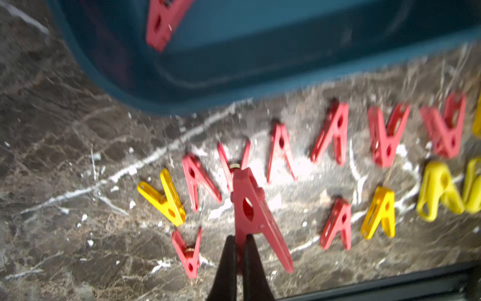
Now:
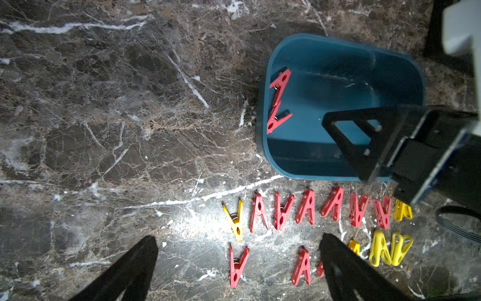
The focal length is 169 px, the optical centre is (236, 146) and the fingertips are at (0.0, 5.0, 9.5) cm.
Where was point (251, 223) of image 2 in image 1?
[192, 198]
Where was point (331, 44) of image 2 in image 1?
out of view
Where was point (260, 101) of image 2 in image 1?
out of view
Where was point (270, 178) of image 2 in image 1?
[204, 124]
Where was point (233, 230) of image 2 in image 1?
[164, 213]
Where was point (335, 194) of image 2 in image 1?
[332, 119]
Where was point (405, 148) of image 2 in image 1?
out of view
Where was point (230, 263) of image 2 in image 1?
[178, 253]
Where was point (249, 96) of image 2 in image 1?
out of view
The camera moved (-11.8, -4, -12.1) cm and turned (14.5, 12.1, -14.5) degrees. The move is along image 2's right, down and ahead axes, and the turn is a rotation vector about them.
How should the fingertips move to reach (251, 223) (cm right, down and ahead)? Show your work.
Same point in image 1: (192, 198)
Lens distortion: small
Without the rotation = (192, 198) rotated by (-14.5, -12.1, 14.5) degrees = (122, 236)
Parallax in x = 122 - 251 = -129 px
Pixels from centre = 122 - 236 = -114 px
Depth = (focal length * move right - pixels from centre * move ahead) / parallax = (169 * (-11.8) - (-114) * (-12.1)) / (-129) = (-1994.2 - 1379.4) / (-129) = -3373.6 / (-129) = 26.2 cm
Right of the camera ≈ 2.4 cm
Down from the camera ≈ 11.2 cm
From the fingertips = (right, down, depth) - fingertips = (2.4, 11.2, 26.2) - (0.0, 5.0, 9.5) = (2.4, 6.2, 16.7) cm
Would the fingertips close on that exact spot? no
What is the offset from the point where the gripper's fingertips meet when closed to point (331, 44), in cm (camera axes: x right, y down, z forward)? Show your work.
Same point in image 1: out of view, so can't triangulate
Depth by eye ≈ 21.1 cm
Right of the camera ≈ 11.9 cm
Down from the camera ≈ -11.9 cm
From the fingertips = (right, down, depth) - fingertips = (11.9, -11.9, 21.1) - (0.0, 5.0, 9.5) = (11.9, -16.9, 11.6) cm
Would the fingertips close on that exact spot? no
